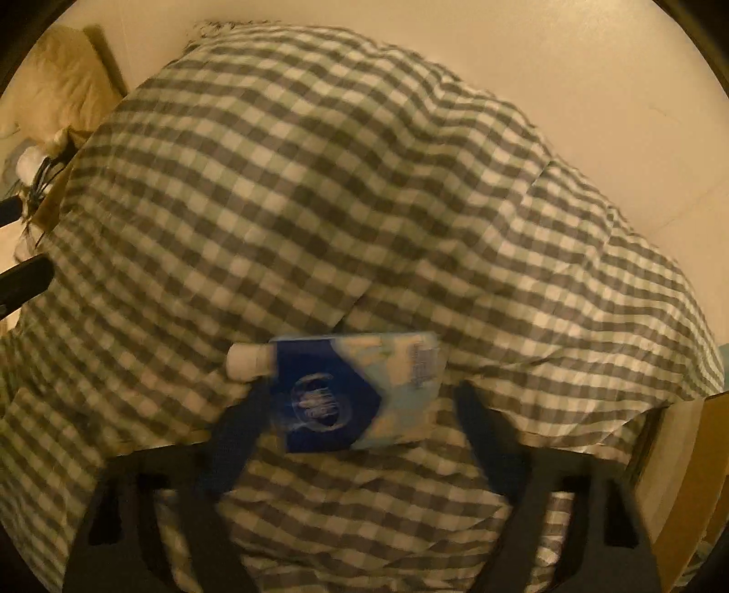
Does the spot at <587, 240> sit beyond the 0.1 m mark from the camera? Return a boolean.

True

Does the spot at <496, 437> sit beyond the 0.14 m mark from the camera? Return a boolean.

False

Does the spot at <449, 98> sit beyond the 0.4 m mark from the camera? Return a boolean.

False

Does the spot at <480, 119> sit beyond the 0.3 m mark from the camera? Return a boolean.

False

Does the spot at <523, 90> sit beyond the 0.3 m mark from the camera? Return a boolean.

False

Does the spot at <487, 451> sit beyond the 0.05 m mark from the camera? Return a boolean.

True

